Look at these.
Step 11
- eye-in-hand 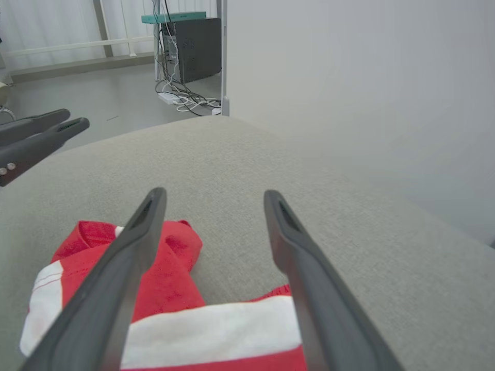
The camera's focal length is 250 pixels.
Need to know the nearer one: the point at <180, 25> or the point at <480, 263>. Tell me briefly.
Going with the point at <480, 263>.

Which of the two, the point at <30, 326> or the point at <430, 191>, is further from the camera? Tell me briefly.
I think the point at <430, 191>.

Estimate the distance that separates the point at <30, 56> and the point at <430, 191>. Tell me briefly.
About 312.3 cm apart.

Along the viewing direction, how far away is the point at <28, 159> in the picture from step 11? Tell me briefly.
Roughly 16.4 cm.

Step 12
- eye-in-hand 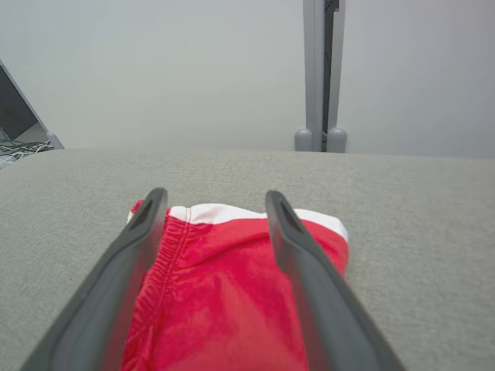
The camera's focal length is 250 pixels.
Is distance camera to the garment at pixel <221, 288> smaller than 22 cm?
Yes

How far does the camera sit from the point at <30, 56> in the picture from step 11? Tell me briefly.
Approximately 209.3 cm.

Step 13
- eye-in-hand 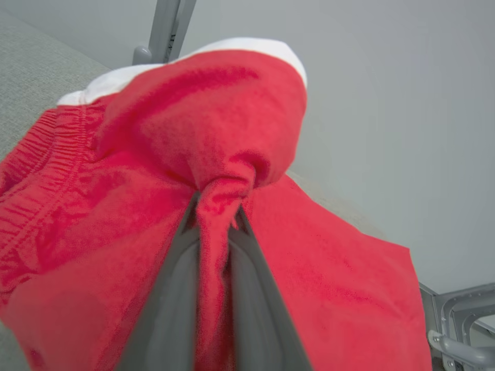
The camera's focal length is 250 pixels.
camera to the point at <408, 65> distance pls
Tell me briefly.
It's 42.2 cm away.

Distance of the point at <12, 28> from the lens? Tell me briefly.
It's about 19.8 cm away.

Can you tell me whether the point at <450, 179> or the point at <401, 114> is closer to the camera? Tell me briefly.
The point at <401, 114> is in front.

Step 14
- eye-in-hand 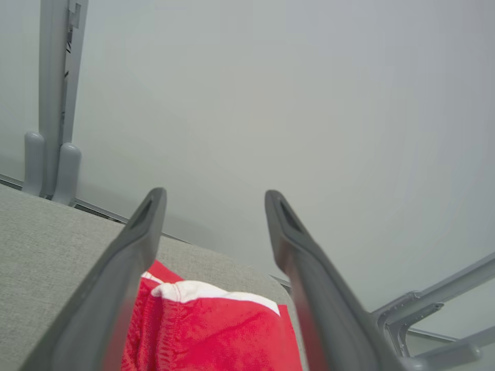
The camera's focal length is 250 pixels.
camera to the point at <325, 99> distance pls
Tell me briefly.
45.1 cm.

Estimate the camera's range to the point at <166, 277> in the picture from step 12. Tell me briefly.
About 15.8 cm.

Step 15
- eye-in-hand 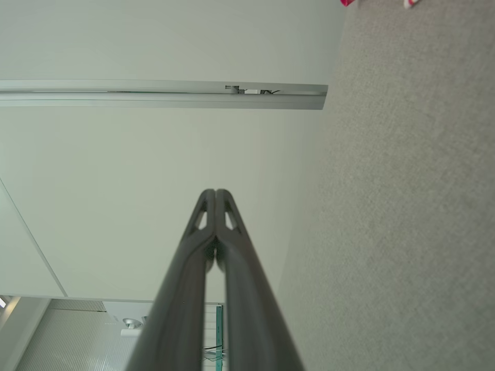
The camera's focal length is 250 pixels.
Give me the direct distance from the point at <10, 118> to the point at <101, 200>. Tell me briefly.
Roughly 34.9 cm in a straight line.

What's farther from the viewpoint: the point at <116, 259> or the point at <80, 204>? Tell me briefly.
Probably the point at <116, 259>.

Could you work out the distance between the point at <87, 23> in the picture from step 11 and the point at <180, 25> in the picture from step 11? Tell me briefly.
118.0 cm or so.

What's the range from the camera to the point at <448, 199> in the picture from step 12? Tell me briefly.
The depth is 23.1 cm.

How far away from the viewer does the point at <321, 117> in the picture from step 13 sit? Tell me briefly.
It's about 51.8 cm away.

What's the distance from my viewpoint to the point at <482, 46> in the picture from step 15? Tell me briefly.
The camera is 14.3 cm from the point at <482, 46> in the picture from step 15.

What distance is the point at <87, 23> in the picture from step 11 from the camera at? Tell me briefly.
Looks like 222.9 cm.

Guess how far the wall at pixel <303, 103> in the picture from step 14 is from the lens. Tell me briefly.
Roughly 45.2 cm from the viewpoint.

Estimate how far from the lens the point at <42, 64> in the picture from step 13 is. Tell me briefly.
19.2 cm from the camera.

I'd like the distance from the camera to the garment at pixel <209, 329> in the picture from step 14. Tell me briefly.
I'd say 22.2 cm.

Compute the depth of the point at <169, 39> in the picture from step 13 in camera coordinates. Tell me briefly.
The depth is 45.9 cm.

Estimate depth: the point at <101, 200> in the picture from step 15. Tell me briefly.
Close to 81.2 cm.

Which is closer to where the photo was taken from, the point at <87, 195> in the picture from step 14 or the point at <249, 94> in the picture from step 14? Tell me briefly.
The nearer one is the point at <249, 94> in the picture from step 14.

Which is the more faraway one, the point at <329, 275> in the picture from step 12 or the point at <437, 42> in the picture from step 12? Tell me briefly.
That would be the point at <437, 42> in the picture from step 12.

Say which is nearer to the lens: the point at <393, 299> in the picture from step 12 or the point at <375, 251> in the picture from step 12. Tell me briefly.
The point at <393, 299> in the picture from step 12 sits closer.

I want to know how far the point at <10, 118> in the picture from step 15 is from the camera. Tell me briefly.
It's roughly 62.2 cm from the lens.

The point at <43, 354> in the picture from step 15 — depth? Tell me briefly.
Approximately 215.5 cm.

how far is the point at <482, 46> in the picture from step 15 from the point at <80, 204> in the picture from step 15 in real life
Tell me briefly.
It's about 98.7 cm.

